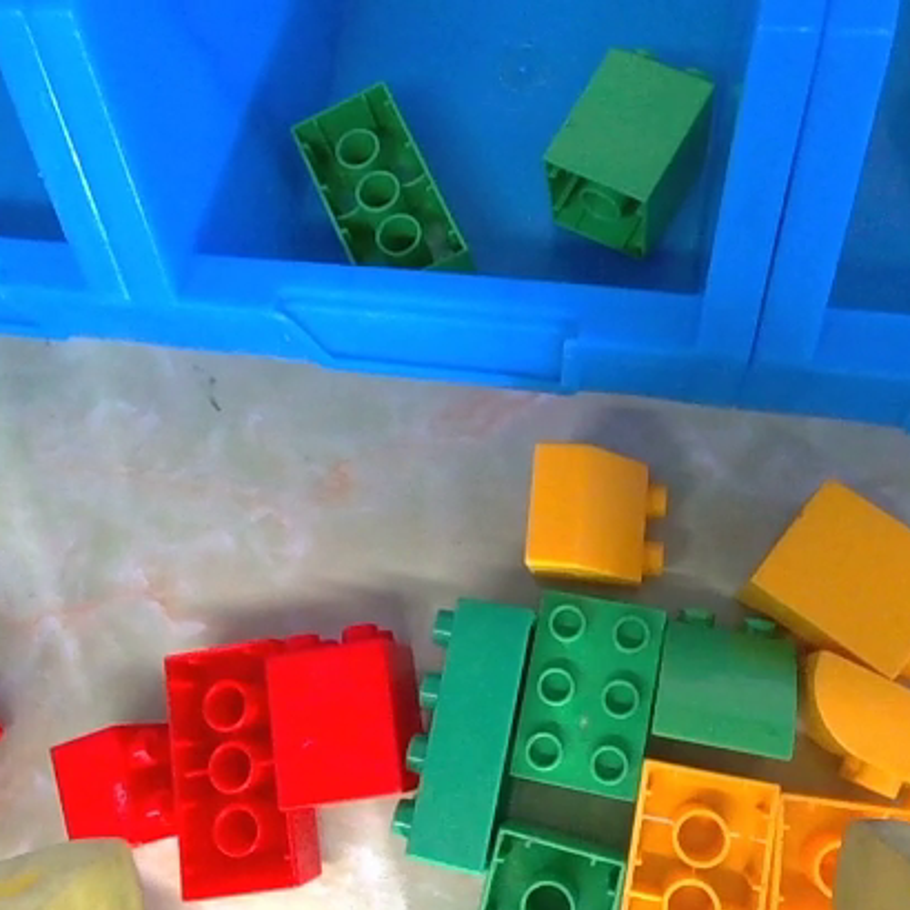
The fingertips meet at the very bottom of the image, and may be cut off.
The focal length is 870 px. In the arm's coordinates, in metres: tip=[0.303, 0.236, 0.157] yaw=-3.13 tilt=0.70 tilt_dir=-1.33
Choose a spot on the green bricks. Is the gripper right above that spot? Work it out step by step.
Green bricks: pixel (575, 691)
Going straight down, the gripper lands at: (585, 797)
Gap right in the image ≈ 0.000 m
Gap up in the image ≈ 0.026 m
Image right, in the arm's axes = (cos(yaw), sin(yaw)) = (cos(-3.13), sin(-3.13)) = (-1.000, -0.012)
Image up, in the arm's axes = (-sin(yaw), cos(yaw)) = (0.012, -1.000)
Move = gap right · image right + gap up · image up = 0.000 · (-1.000, -0.012) + 0.026 · (0.012, -1.000) = (0.000, -0.026) m
New position = tip + move = (0.303, 0.236) + (0.000, -0.026) = (0.303, 0.210) m
Distance to move = √(0.000² + (-0.026)²) = 0.026 m
Lined up (within 0.02 m)? 0.026 ≥ 0.02, so no
